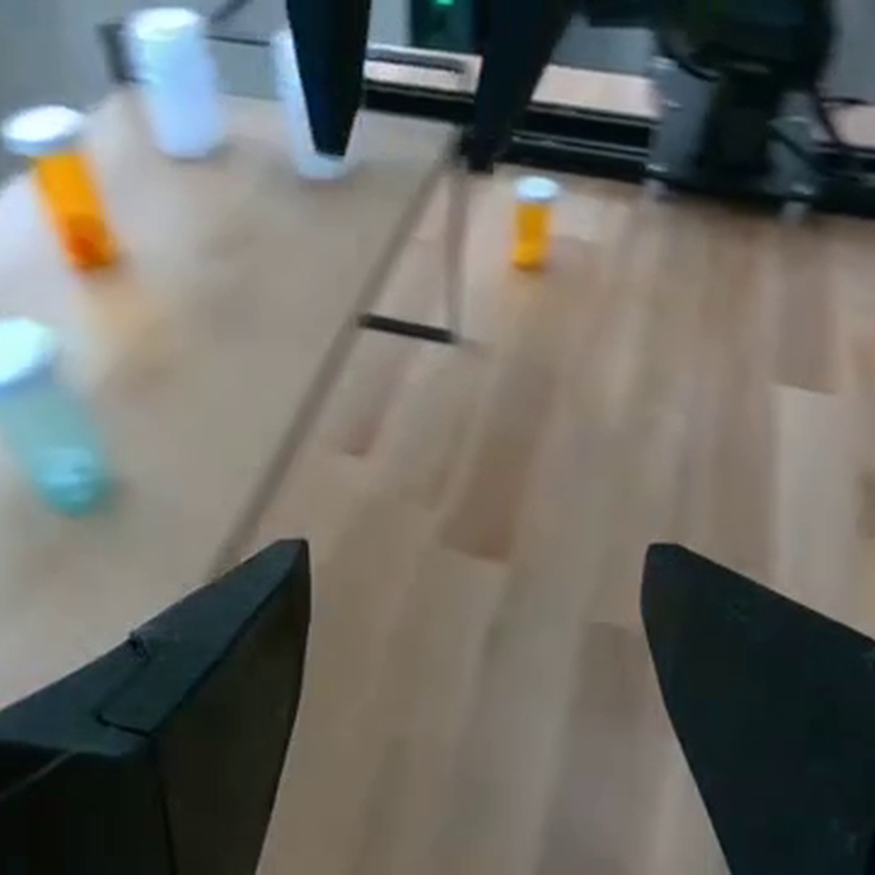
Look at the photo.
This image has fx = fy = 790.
Please provide the camera-relative position of the orange bottle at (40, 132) as an (x, y, z) triple in centimeters, using the convention x right, y down, z forward.
-14.1, -11.6, 29.0
